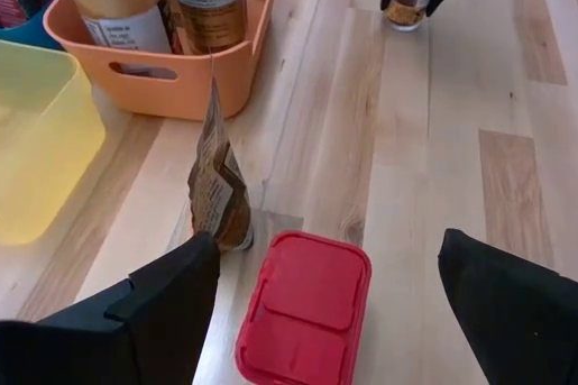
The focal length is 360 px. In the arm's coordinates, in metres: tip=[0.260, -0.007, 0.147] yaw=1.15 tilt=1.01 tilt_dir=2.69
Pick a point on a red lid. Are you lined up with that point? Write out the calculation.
Red lid: pixel (297, 340)
Where the gripper would land, going straight down: (313, 310)
Offset right in the image ~ -0.007 m
Offset up in the image ~ -0.012 m
Image right, in the arm's axes = (cos(yaw), sin(yaw)) = (cos(1.15), sin(1.15)) = (0.408, 0.913)
Image up, in the arm's axes = (-sin(yaw), cos(yaw)) = (-0.913, 0.408)
Move = offset right * image right + offset up * image up = -0.007 * (0.408, 0.913) + (-0.012) * (-0.913, 0.408) = (0.008, -0.011) m
Target = tip + move = (0.260, -0.007) + (0.008, -0.011) = (0.268, -0.018) m
Distance to move = sqrt(0.008**2 + (-0.011)**2) = 0.014 m
Lined up (within 0.02 m)? 0.014 < 0.02, so yes
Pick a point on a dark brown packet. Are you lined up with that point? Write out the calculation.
Dark brown packet: pixel (216, 182)
Where the gripper would land, going straight down: (313, 310)
Offset right in the image ~ -0.052 m
Offset up in the image ~ 0.077 m
Image right, in the arm's axes = (cos(yaw), sin(yaw)) = (cos(1.15), sin(1.15)) = (0.408, 0.913)
Image up, in the arm's axes = (-sin(yaw), cos(yaw)) = (-0.913, 0.408)
Move = offset right * image right + offset up * image up = -0.052 * (0.408, 0.913) + 0.077 * (-0.913, 0.408) = (-0.092, -0.016) m
Target = tip + move = (0.260, -0.007) + (-0.092, -0.016) = (0.168, -0.023) m
Distance to move = sqrt((-0.092)**2 + (-0.016)**2) = 0.093 m
Lined up (within 0.02 m)? 0.093 >= 0.02, so no
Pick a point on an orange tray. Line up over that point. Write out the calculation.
Orange tray: pixel (168, 98)
Where the gripper would land, going straight down: (313, 310)
Offset right in the image ~ -0.103 m
Offset up in the image ~ 0.171 m
Image right, in the arm's axes = (cos(yaw), sin(yaw)) = (cos(1.15), sin(1.15)) = (0.408, 0.913)
Image up, in the arm's axes = (-sin(yaw), cos(yaw)) = (-0.913, 0.408)
Move = offset right * image right + offset up * image up = -0.103 * (0.408, 0.913) + 0.171 * (-0.913, 0.408) = (-0.198, -0.024) m
Target = tip + move = (0.260, -0.007) + (-0.198, -0.024) = (0.062, -0.031) m
Distance to move = sqrt((-0.198)**2 + (-0.024)**2) = 0.199 m
Already lined up (within 0.02 m)? 0.199 >= 0.02, so no
